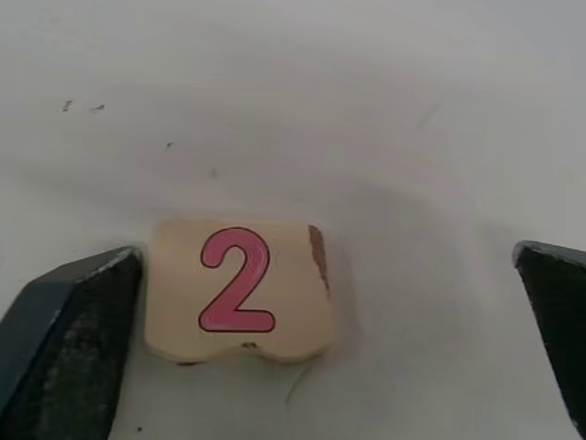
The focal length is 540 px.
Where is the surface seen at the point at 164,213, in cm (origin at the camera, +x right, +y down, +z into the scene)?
(-2.6, -0.1, 10.8)

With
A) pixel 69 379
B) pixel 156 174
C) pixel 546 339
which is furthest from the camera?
pixel 156 174

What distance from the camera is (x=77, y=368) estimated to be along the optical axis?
2.76 inches

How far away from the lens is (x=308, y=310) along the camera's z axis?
4.06 inches

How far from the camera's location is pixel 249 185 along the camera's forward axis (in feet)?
0.376

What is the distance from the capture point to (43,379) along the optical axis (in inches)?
2.44

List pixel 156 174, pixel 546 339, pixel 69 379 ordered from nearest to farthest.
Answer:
pixel 69 379
pixel 546 339
pixel 156 174

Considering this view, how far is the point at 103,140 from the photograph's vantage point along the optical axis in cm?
11.4

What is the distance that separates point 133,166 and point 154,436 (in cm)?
5.3

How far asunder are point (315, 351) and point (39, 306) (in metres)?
0.050

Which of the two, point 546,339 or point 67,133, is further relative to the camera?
point 67,133

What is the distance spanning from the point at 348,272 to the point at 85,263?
0.164ft

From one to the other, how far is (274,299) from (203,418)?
2.5cm

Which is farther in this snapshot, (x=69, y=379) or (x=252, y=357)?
(x=252, y=357)

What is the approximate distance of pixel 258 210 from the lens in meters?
0.112

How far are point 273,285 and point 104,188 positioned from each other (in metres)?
0.040

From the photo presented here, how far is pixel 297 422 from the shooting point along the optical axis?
9.5cm

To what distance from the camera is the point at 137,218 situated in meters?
0.107

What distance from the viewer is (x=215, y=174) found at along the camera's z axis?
4.50 inches

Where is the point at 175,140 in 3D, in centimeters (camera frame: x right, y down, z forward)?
(-2.6, -1.7, 11.7)

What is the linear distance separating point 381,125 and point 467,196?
26 millimetres

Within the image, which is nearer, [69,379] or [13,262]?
[69,379]

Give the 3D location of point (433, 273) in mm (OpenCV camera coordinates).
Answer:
(29, 11, 112)
